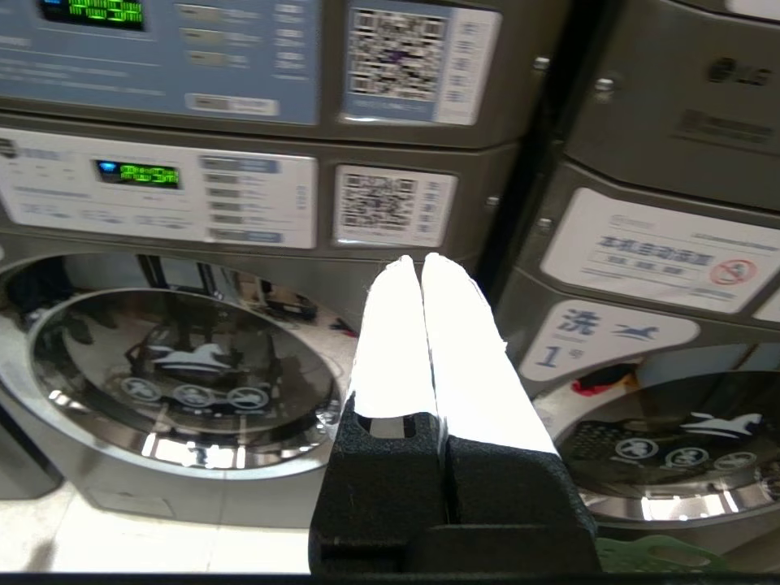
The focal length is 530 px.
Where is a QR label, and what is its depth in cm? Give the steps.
Position in the image: (396, 49)
Edge pixels: (349, 49), (442, 60)
Size in pixels = sqrt((442 - 349)^2 + (60 - 49)^2) = 94 px
Physical size: about 6.6 cm
Distance from the camera = focal length * physical size / size in pixels = 530 * 6.6 / 94 = 37.2 cm
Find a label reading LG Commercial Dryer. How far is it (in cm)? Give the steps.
Position in the image: (635, 250)
Edge pixels: (559, 232), (771, 277)
Size in pixels = sqrt((771 - 559)^2 + (277 - 232)^2) = 217 px
Physical size: about 19.4 cm
Distance from the camera = focal length * physical size / size in pixels = 530 * 19.4 / 217 = 47.4 cm
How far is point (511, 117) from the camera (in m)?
0.423
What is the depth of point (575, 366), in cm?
60.8
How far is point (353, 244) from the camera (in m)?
0.510
